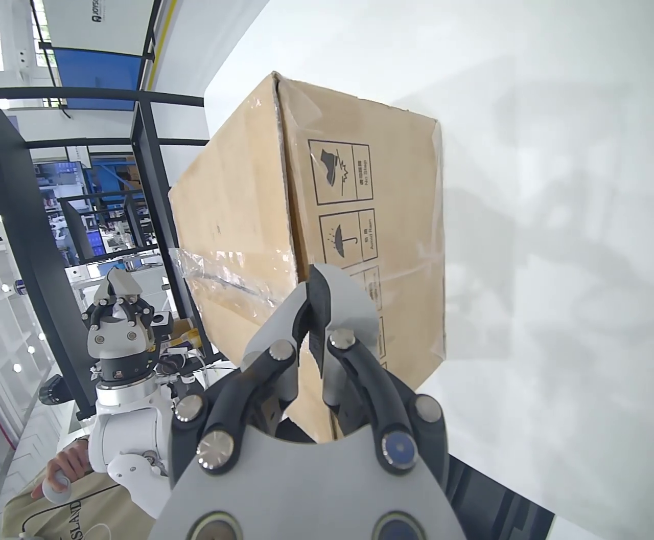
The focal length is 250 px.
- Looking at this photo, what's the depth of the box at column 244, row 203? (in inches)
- It's roughly 6.6 inches from the lens.
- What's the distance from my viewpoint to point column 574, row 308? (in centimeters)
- About 17.1 centimeters from the camera.
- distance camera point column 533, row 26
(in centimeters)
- 14.2 centimeters from the camera.
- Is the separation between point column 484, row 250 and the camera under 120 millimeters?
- no
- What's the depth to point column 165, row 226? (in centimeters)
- 75.6 centimeters, roughly.
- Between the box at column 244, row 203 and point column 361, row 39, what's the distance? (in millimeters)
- About 231 millimeters.
